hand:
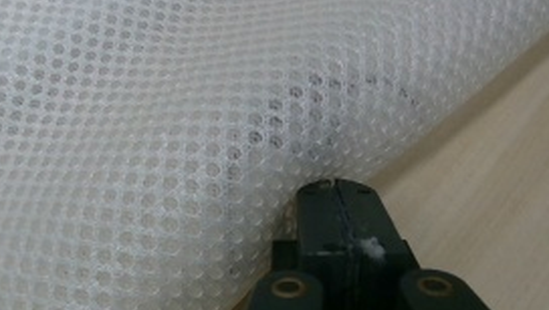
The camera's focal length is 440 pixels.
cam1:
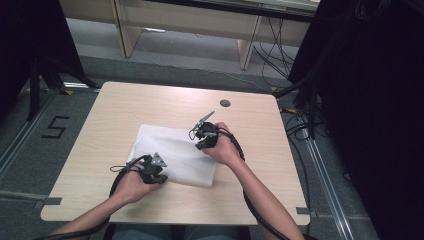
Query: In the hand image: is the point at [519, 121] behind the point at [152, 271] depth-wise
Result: Yes.
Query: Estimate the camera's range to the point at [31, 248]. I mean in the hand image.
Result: Approx. 9.2 centimetres.
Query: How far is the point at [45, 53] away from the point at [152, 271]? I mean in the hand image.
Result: Approx. 7.0 centimetres.
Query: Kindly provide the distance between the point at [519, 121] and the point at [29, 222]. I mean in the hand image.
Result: Approx. 13.1 centimetres.
